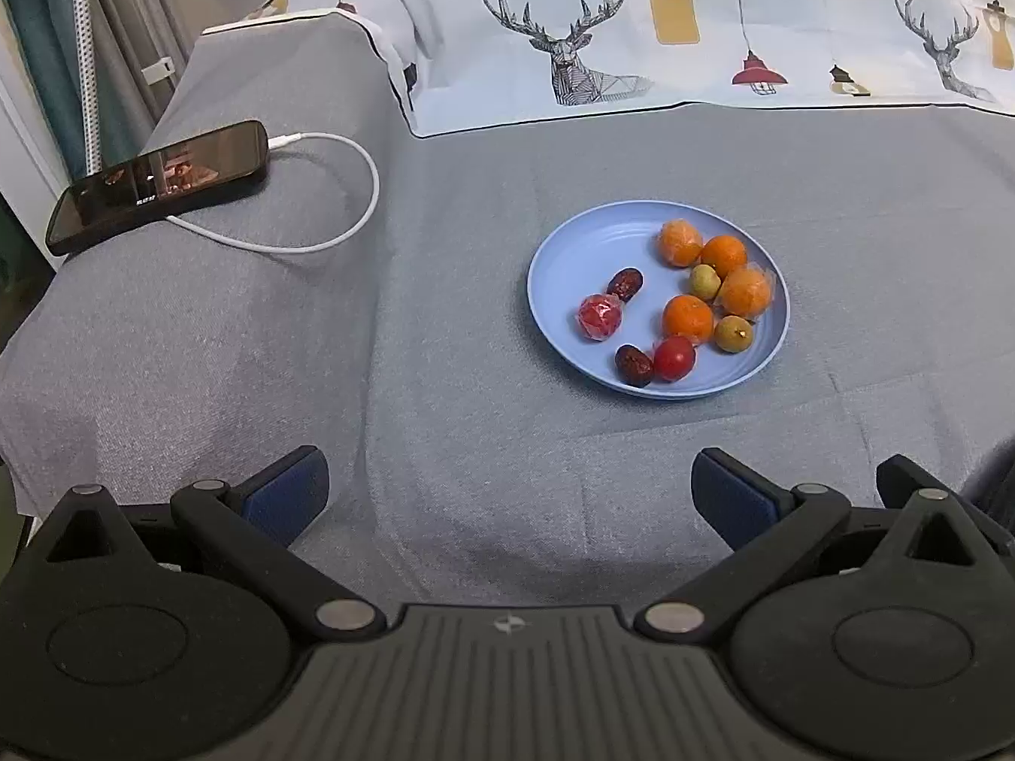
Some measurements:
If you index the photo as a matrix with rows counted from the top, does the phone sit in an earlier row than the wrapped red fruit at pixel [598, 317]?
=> Yes
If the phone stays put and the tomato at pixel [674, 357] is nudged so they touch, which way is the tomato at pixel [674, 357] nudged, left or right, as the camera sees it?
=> Left
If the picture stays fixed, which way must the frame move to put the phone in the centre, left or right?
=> Left
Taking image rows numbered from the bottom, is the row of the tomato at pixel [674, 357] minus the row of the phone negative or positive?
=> Negative
